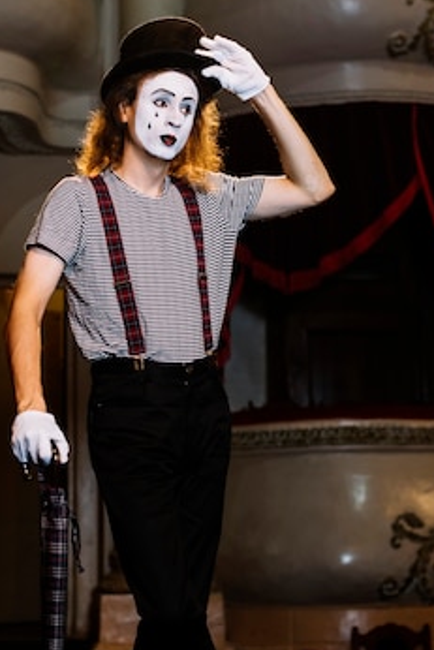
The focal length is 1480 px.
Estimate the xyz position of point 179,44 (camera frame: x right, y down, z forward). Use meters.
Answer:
(-0.08, -0.57, 2.98)

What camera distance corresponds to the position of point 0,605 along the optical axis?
9354 millimetres

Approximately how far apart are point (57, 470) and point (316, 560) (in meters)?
5.09

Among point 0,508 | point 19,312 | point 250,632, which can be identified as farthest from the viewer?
point 0,508

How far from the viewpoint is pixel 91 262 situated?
113 inches

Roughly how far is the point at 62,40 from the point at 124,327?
5.65 m

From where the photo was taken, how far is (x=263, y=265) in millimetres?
7803

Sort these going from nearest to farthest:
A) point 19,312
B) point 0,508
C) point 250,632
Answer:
point 19,312, point 250,632, point 0,508

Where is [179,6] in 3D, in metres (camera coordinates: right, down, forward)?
(-0.21, -1.81, 8.39)

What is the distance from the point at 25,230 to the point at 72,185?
239 inches

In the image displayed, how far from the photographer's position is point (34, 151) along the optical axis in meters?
8.82

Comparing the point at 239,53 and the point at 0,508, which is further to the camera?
the point at 0,508

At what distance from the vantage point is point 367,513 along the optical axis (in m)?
7.55

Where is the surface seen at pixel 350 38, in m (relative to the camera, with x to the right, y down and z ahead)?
(0.72, -1.55, 8.00)

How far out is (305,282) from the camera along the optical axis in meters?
7.76

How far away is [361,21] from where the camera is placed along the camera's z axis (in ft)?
26.1

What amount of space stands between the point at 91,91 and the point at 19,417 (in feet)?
20.8

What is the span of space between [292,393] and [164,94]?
19.9ft

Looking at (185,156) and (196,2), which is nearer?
(185,156)

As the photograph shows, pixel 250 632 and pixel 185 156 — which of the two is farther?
pixel 250 632

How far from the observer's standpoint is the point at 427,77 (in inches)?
321

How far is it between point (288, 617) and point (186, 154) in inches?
188

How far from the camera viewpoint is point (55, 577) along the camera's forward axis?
8.47 ft
